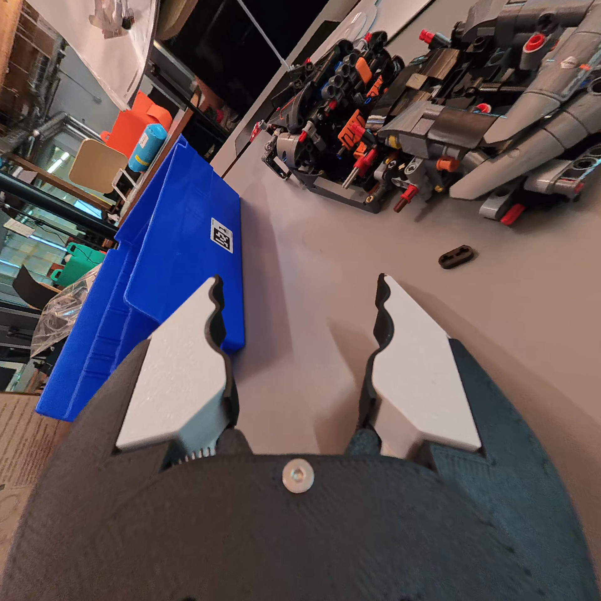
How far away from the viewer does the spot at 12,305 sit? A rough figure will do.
about 1.06 meters

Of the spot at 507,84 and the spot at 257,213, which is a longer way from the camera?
the spot at 257,213

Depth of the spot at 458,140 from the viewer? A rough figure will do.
about 0.11 meters

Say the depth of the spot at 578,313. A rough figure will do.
about 0.09 meters

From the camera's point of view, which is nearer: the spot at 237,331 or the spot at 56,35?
the spot at 237,331

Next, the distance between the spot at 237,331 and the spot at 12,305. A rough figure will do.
about 1.43 meters

